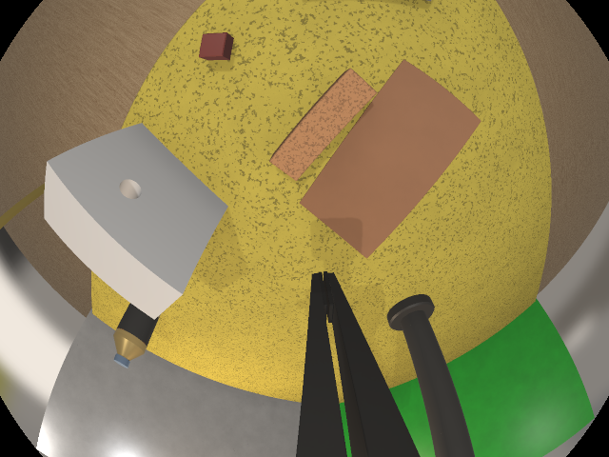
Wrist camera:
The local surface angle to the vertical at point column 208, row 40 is 90°.
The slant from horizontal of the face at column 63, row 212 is 0°.
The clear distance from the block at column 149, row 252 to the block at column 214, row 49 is 9 cm.
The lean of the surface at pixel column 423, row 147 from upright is 64°.
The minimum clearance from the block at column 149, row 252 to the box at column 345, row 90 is 8 cm.
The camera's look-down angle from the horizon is 56°.
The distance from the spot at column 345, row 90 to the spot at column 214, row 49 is 11 cm.
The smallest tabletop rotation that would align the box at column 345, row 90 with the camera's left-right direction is 51°.
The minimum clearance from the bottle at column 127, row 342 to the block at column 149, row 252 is 22 cm.
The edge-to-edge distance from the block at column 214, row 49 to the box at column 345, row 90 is 9 cm.
